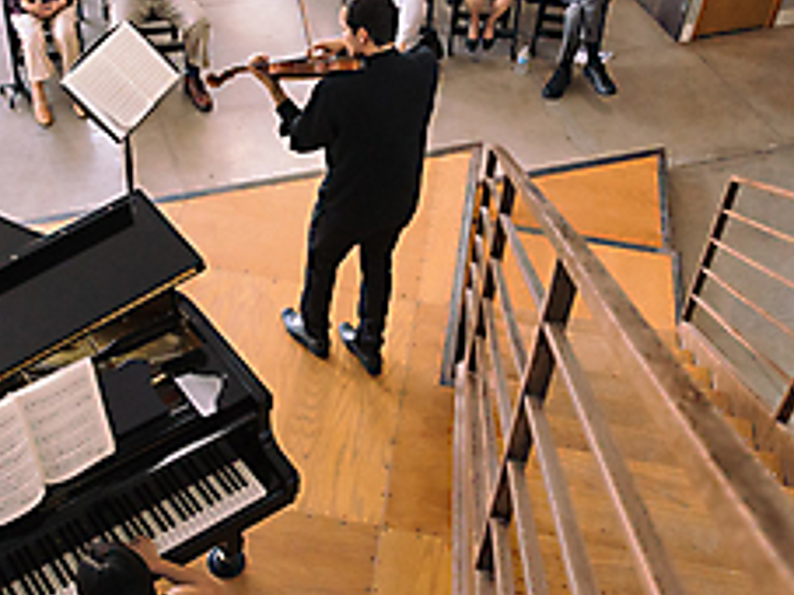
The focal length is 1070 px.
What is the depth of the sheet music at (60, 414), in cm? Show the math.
Edges: (51, 373), (83, 473)
Physical size ≈ 26.0 cm
Apparent size = sqrt((83 - 51)^2 + (473 - 373)^2) = 105 px
Depth = focal length * physical size / apparent size = 1070 * 26.0 / 105 = 265.0 cm
